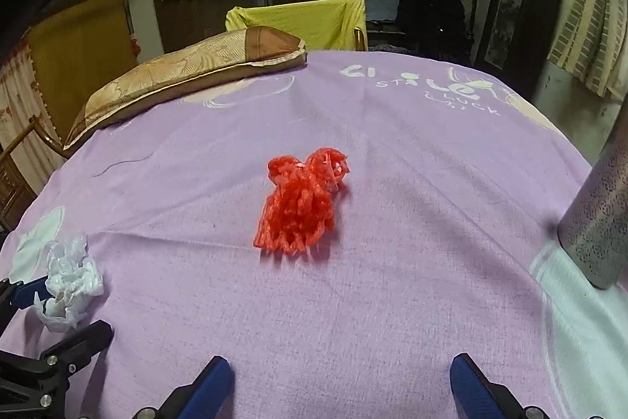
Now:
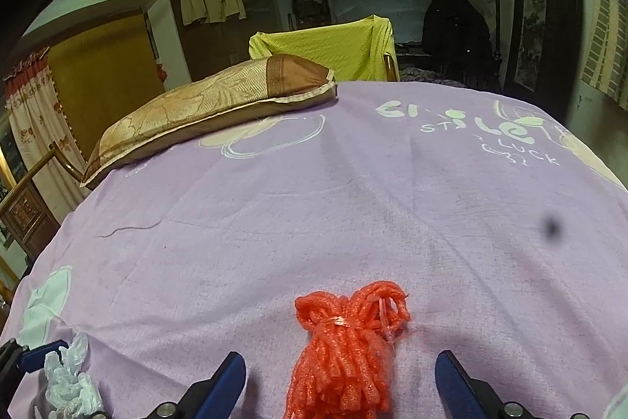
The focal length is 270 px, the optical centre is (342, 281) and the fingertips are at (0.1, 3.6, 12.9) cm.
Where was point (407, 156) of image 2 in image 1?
[360, 100]
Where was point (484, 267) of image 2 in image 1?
[411, 158]
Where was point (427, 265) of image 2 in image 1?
[364, 154]
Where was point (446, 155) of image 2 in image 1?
[393, 100]
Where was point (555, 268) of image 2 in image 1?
[476, 165]
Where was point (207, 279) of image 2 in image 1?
[197, 177]
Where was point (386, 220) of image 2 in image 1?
[336, 132]
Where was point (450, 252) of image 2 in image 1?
[383, 148]
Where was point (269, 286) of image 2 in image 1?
[247, 172]
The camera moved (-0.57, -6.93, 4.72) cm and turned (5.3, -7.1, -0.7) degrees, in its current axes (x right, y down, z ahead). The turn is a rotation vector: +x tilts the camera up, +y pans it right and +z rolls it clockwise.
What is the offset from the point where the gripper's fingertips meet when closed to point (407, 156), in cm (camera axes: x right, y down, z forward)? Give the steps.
Same point in image 1: (360, 100)
Lens distortion: too large to triangulate
Depth ≈ 23.7 cm
Right of the camera ≈ 6.3 cm
Down from the camera ≈ -12.2 cm
From the fingertips = (right, down, depth) - fingertips = (6.3, -12.2, 23.7) - (0.1, 3.6, 12.9) = (6.2, -15.8, 10.8) cm
Between the fingers? no
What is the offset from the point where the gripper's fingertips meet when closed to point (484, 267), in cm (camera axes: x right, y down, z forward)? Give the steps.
Same point in image 1: (411, 158)
Lens distortion: too large to triangulate
Depth ≈ 14.6 cm
Right of the camera ≈ 8.5 cm
Down from the camera ≈ -0.9 cm
From the fingertips = (right, down, depth) - fingertips = (8.5, -0.9, 14.6) - (0.1, 3.6, 12.9) = (8.4, -4.5, 1.7) cm
Between the fingers? no
